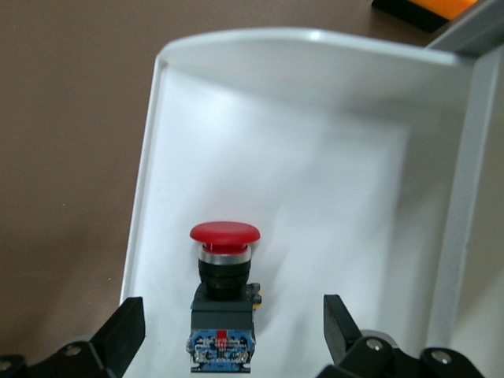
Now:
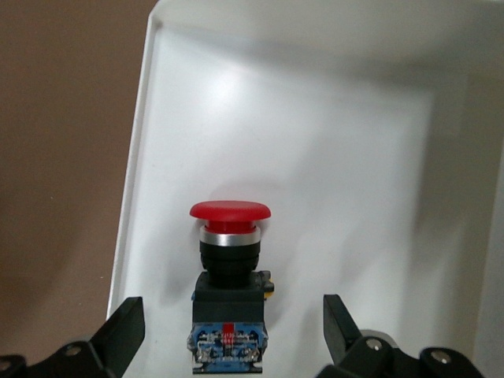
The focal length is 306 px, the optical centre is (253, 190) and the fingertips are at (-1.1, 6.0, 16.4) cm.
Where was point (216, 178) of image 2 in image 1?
[214, 200]
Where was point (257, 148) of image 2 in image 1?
[251, 174]
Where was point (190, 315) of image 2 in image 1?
[189, 322]
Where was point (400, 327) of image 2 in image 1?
[378, 321]
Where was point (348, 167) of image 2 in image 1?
[332, 189]
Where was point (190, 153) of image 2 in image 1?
[191, 178]
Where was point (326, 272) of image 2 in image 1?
[311, 282]
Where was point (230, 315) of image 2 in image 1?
[223, 323]
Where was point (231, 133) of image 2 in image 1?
[227, 161]
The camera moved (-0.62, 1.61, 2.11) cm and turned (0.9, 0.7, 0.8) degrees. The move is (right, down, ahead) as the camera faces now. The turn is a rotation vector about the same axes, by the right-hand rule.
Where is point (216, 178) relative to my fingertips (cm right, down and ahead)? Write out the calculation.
In image 1: (214, 200)
Lens distortion: small
Corrected for the turn = (214, 200) rotated by (-0.9, -0.7, -0.8) degrees = (210, 205)
Parallax in y = 205 - 178 = 27 px
Pixels from centre = 205 - 190 = 15 px
Depth = (focal length · move down - pixels from centre · move ahead) / parallax = (306 · 1.61 - 15 · 2.11) / 27 = (492.66 - 31.65) / 27 = 461.01 / 27 = 17.1 cm
Right of the camera = (x - centre x) · depth / focal length = (216 - 253) · 17.1 / 306 = -2.1 cm
Down from the camera = (y - centre y) · depth / focal length = (178 - 190) · 17.1 / 306 = -0.7 cm
From the fingertips = (right, down, depth) - fingertips = (-2.1, -0.7, 17.1) - (-1.1, 6.0, 16.4) = (-1.0, -6.7, 0.7) cm
Would the fingertips close on that exact spot? no
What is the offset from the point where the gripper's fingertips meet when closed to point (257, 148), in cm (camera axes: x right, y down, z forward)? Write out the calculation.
In image 1: (251, 174)
Lens distortion: small
Corrected for the turn = (251, 174) rotated by (-0.9, -0.7, -0.8) degrees = (247, 179)
Parallax in y = 179 - 148 = 31 px
Pixels from centre = 179 - 190 = -11 px
Depth = (focal length · move down - pixels from centre · move ahead) / parallax = (306 · 1.61 - (-11) · 2.11) / 31 = (492.66 - (-23.21)) / 31 = 515.87 / 31 = 16.6 cm
Right of the camera = (x - centre x) · depth / focal length = (257 - 253) · 16.6 / 306 = 0.2 cm
Down from the camera = (y - centre y) · depth / focal length = (148 - 190) · 16.6 / 306 = -2.3 cm
From the fingertips = (right, down, depth) - fingertips = (0.2, -2.3, 16.6) - (-1.1, 6.0, 16.4) = (1.3, -8.3, 0.2) cm
Would the fingertips close on that exact spot? no
